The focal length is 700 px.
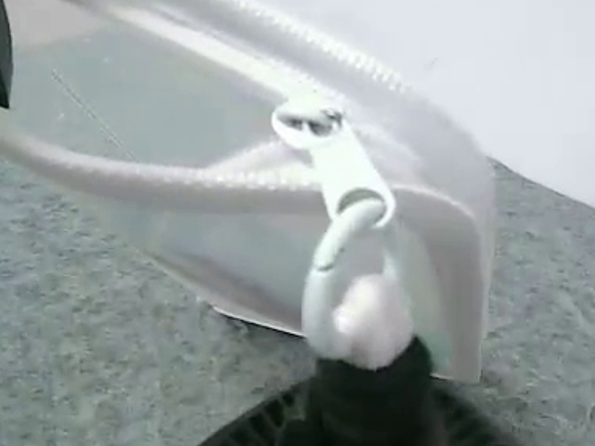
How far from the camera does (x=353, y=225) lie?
0.363 ft

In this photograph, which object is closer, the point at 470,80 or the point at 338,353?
the point at 338,353

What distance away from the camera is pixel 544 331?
32.4 centimetres

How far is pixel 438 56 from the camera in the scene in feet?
1.538

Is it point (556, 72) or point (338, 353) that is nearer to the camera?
point (338, 353)

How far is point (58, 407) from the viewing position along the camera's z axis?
0.280 meters

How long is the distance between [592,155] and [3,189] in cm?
33.8

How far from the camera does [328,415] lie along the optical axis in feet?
0.384

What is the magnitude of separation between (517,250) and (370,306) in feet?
0.946

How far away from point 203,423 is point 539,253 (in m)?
0.210

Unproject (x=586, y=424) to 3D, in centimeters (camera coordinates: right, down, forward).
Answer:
(11.7, 8.2, 27.2)

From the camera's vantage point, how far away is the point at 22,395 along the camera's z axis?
0.934ft

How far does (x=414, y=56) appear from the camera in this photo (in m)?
0.481

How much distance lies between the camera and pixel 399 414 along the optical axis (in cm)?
11.6

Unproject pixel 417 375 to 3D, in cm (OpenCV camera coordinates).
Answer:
(2.1, 2.6, 12.0)

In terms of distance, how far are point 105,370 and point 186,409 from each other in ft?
0.137

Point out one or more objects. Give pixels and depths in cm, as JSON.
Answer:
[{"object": "black-wrapped tag", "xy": [363, 406], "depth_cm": 11.5}, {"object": "small white slider", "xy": [316, 123], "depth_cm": 12.5}]

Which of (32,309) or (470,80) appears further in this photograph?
(470,80)
